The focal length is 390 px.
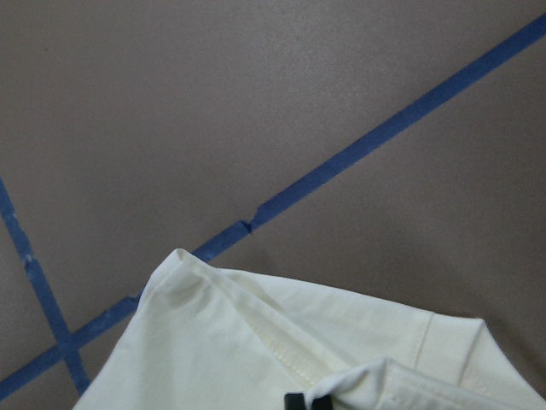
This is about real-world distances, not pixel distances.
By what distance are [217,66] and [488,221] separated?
176 millimetres

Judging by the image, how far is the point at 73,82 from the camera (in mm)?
264

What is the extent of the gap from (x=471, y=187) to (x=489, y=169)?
13 millimetres

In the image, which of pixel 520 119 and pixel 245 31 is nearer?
pixel 520 119

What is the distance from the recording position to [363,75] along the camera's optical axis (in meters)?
0.222

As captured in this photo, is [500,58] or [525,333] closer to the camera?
[525,333]

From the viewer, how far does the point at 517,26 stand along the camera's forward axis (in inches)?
8.23

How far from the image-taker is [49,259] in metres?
0.242

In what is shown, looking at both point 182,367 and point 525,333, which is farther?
point 182,367

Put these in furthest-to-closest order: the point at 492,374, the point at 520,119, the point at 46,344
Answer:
the point at 46,344 > the point at 520,119 > the point at 492,374

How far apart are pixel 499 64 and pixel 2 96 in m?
0.315

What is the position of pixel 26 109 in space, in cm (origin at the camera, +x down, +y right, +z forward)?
(-6.4, -16.8, 26.8)

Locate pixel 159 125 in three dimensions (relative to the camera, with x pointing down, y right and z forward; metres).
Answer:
(-0.048, -0.071, 0.244)

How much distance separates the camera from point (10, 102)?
0.892ft

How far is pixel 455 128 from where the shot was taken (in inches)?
8.10

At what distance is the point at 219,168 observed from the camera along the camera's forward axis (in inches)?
9.05

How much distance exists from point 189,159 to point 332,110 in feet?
0.288

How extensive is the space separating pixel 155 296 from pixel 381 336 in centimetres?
11.6

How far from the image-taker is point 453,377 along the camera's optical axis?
17.5 centimetres

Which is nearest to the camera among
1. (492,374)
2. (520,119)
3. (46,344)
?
(492,374)

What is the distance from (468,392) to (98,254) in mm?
206

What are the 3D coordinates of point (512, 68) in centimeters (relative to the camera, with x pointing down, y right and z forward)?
(-7.0, 12.4, 20.5)

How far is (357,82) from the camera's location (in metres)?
0.222
